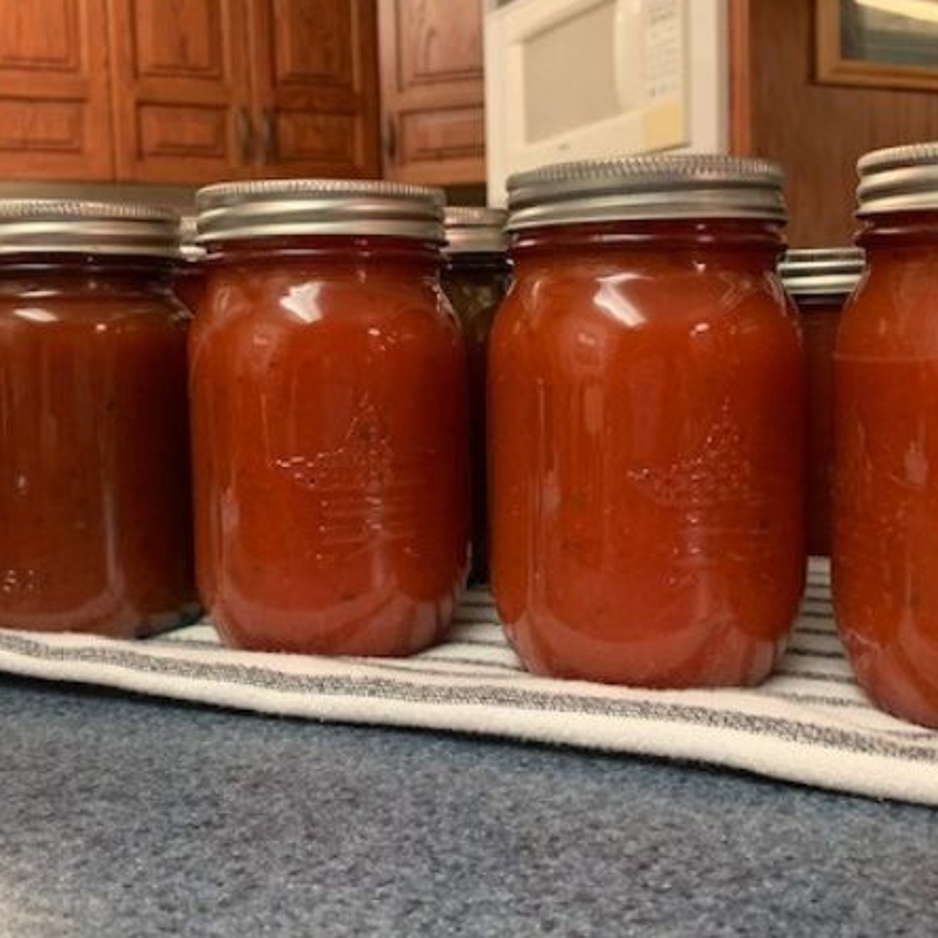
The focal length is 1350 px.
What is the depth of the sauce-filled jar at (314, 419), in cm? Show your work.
Endpoints: (326, 178), (323, 654)
Physical size ≈ 18.9 cm
Apparent size = √((326 - 323)² + (654 - 178)²) = 476 px
Depth = focal length · physical size / apparent size = 1350 · 18.9 / 476 = 53.6 cm
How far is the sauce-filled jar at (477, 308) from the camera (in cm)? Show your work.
Endpoints: (477, 206), (477, 580)
Physical size ≈ 18.4 cm
Apparent size = 580 - 206 = 374 px
Depth = focal length · physical size / apparent size = 1350 · 18.4 / 374 = 66.4 cm
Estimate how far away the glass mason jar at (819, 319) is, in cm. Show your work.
Endpoints: (820, 248), (820, 555)
Physical size ≈ 15.0 cm
Apparent size = 555 - 248 = 307 px
Depth = focal length · physical size / apparent size = 1350 · 15.0 / 307 = 66.0 cm
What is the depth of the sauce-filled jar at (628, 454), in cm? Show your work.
Endpoints: (662, 153), (658, 689)
Physical size ≈ 19.1 cm
Apparent size = √((662 - 658)² + (689 - 153)²) = 536 px
Depth = focal length · physical size / apparent size = 1350 · 19.1 / 536 = 48.1 cm
